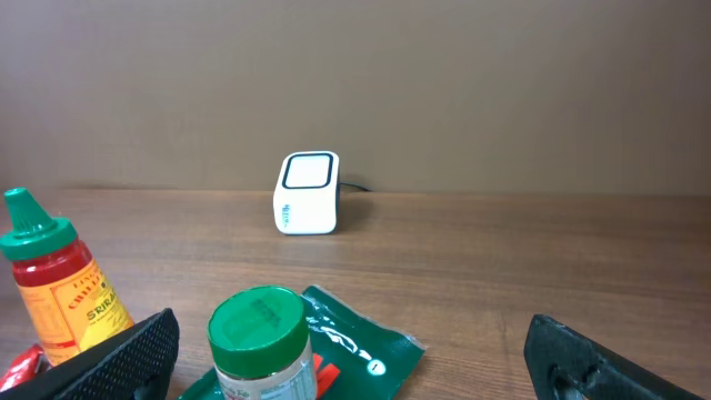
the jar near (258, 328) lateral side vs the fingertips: left
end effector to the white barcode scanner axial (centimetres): 41.3
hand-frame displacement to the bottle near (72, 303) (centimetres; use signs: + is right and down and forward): [-19.9, 10.2, 12.6]
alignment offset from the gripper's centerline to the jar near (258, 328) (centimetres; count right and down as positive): [-6.1, 10.2]
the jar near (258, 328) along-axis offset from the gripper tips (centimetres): 10.4
